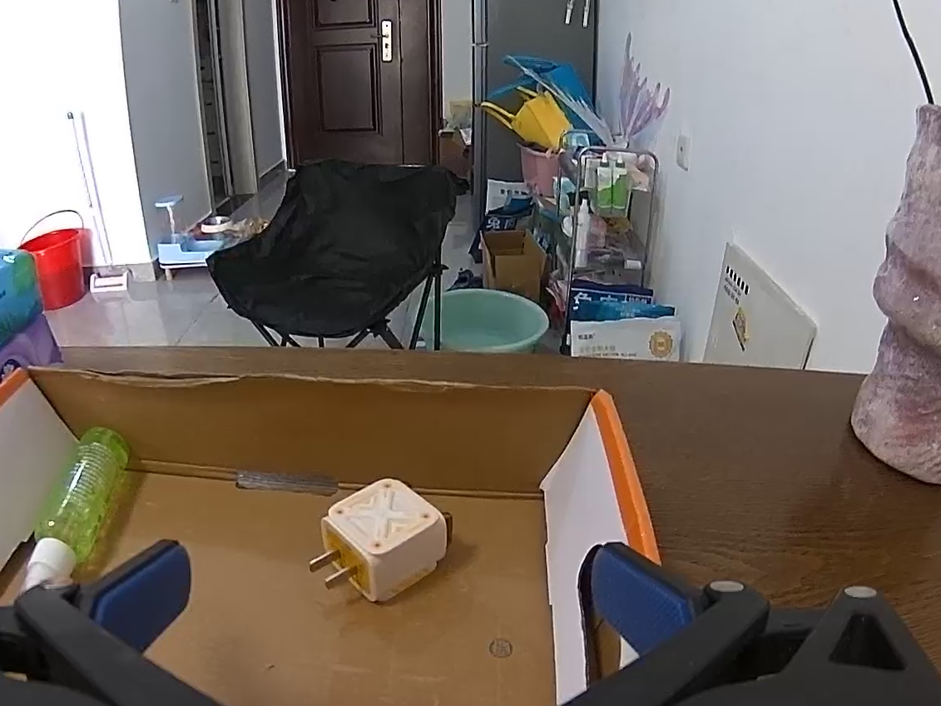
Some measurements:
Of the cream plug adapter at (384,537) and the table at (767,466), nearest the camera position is the cream plug adapter.
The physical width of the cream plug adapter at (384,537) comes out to 54mm.
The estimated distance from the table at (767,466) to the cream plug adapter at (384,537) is 253mm.
